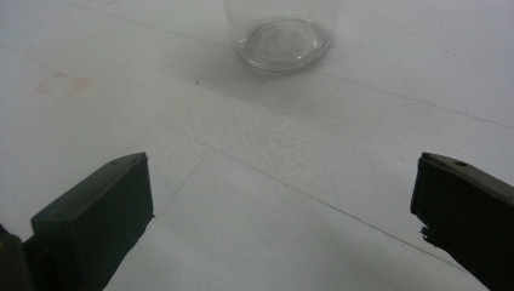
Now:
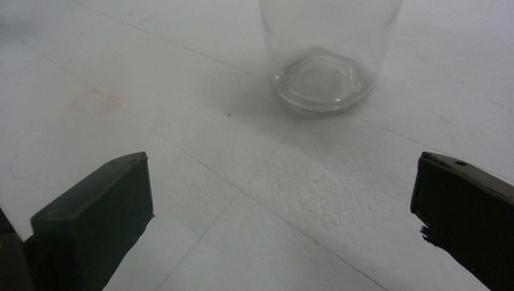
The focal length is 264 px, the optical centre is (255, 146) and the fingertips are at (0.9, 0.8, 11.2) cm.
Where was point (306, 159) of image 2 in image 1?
[272, 114]
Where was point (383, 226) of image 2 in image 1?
[345, 163]
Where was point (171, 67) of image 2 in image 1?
[137, 45]
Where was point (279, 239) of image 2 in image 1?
[250, 185]
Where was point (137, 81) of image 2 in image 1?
[104, 62]
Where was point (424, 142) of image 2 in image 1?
[381, 88]
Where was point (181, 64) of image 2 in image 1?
[146, 42]
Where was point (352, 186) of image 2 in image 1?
[316, 132]
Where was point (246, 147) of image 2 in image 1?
[215, 109]
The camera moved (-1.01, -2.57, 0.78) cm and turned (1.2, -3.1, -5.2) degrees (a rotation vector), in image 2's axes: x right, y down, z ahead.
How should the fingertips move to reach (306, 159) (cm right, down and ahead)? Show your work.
In image 1: (272, 114)
Lens distortion: small
Corrected for the turn = (272, 114) rotated by (-1.2, 3.1, 5.2) degrees = (289, 122)
Shift in y = 122 - 159 = -37 px
Pixels from centre = 122 - 146 = -24 px
Depth = (focal length · move down - pixels from centre · move ahead) / shift = (264 · (-2.57) - (-24) · 0.78) / (-37) = (-678.48 - (-18.72)) / (-37) = -659.76 / (-37) = 17.8 cm
Right of the camera = (x - centre x) · depth / focal length = (306 - 255) · 17.8 / 264 = 3.4 cm
Down from the camera = (y - centre y) · depth / focal length = (159 - 146) · 17.8 / 264 = 0.9 cm
From the fingertips = (right, down, depth) - fingertips = (3.4, 0.9, 17.8) - (0.9, 0.8, 11.2) = (2.5, 0.1, 6.6) cm
Is that point where the fingertips would close? no
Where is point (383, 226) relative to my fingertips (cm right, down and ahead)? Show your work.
In image 1: (345, 163)
Lens distortion: small
Corrected for the turn = (345, 163) rotated by (-1.2, 3.1, 5.2) degrees = (359, 178)
Shift in y = 178 - 226 = -48 px
Pixels from centre = 178 - 146 = 32 px
Depth = (focal length · move down - pixels from centre · move ahead) / shift = (264 · (-2.57) - 32 · 0.78) / (-48) = (-678.48 - 24.96) / (-48) = -703.44 / (-48) = 14.7 cm
Right of the camera = (x - centre x) · depth / focal length = (383 - 255) · 14.7 / 264 = 7.1 cm
Down from the camera = (y - centre y) · depth / focal length = (226 - 146) · 14.7 / 264 = 4.5 cm
From the fingertips = (right, down, depth) - fingertips = (7.1, 4.5, 14.7) - (0.9, 0.8, 11.2) = (6.2, 3.7, 3.5) cm
Is that point where the fingertips would close? no
